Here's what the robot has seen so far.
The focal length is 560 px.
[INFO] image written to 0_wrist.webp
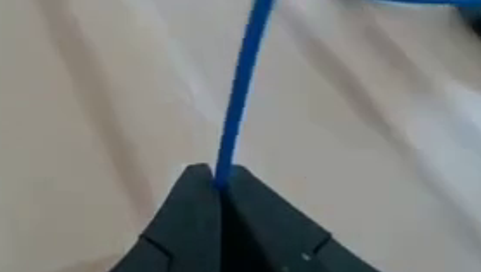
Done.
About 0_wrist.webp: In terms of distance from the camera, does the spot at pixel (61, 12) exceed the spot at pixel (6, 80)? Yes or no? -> yes
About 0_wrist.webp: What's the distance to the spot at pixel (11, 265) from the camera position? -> roughly 14.9 cm
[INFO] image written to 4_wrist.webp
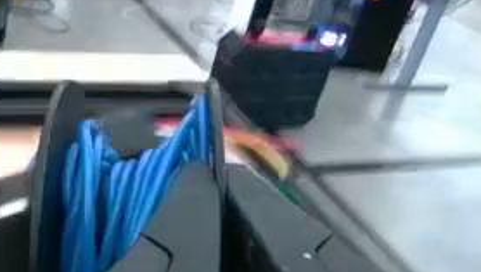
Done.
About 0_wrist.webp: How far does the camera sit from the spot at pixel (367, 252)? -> roughly 20.0 cm
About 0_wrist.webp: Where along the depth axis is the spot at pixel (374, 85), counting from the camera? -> roughly 26.7 cm
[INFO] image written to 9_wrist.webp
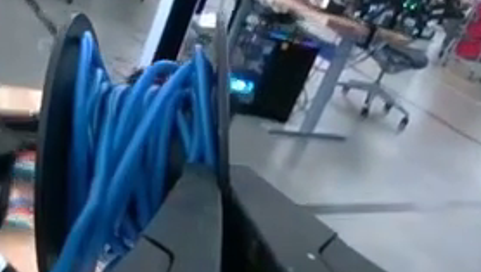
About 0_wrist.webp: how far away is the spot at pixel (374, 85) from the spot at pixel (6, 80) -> roughly 16.4 cm
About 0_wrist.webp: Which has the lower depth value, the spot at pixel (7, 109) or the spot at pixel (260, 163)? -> the spot at pixel (7, 109)
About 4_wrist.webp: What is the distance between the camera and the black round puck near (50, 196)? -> roughly 10.9 cm
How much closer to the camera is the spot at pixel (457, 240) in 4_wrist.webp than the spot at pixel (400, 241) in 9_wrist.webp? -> 55.0 cm
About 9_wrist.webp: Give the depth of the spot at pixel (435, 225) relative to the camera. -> roughly 296.9 cm
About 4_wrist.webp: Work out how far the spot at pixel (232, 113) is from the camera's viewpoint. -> roughly 68.6 cm
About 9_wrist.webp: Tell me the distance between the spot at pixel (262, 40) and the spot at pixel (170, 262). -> roughly 336.8 cm
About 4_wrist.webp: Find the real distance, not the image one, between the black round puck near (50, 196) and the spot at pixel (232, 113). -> roughly 57.9 cm
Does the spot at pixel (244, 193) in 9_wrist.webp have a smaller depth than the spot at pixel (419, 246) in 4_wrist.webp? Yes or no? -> yes
